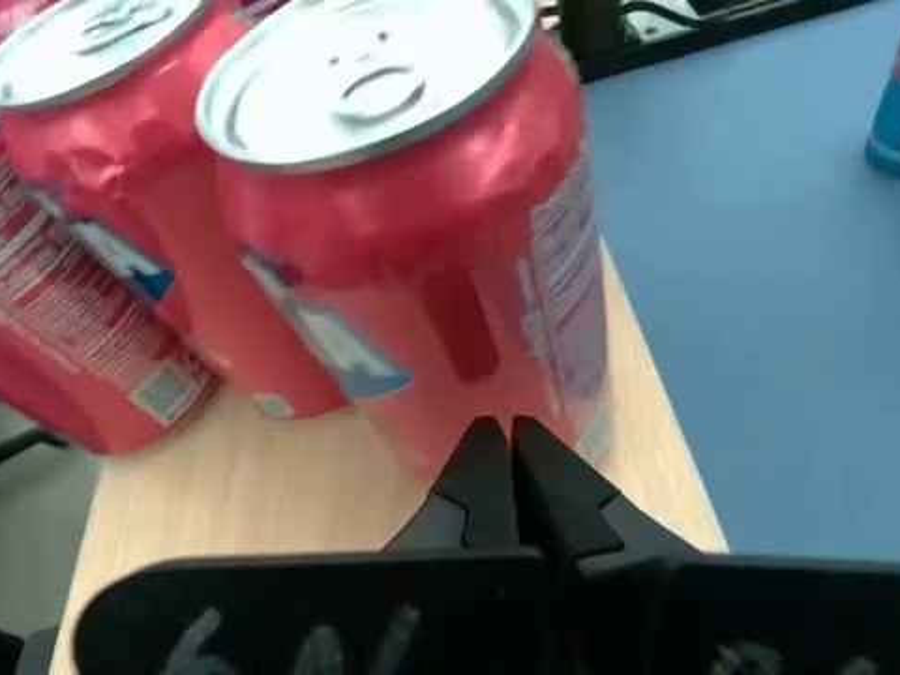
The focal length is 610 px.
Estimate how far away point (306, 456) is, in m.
0.196
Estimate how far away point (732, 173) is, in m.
0.423
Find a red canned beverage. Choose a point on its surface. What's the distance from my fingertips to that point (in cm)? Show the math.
Where the fingertips would meet: at (510, 447), depth: about 10.9 cm
Red canned beverage: at (404, 175), depth: about 8.2 cm
Forward = object depth - fingertip depth = 8.2 - 10.9 = -2.7 cm
Right of the fingertips: about -1.7 cm
Down from the fingertips: about -4.1 cm
Straight-line distance = sqrt(forward^2 + right^2 + down^2) = sqrt((-2.7)^2 + (-1.7)^2 + (-4.1)^2) = 5.2 cm
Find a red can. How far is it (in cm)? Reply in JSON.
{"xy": [96, 120], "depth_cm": 11.6}
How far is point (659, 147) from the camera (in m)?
0.457
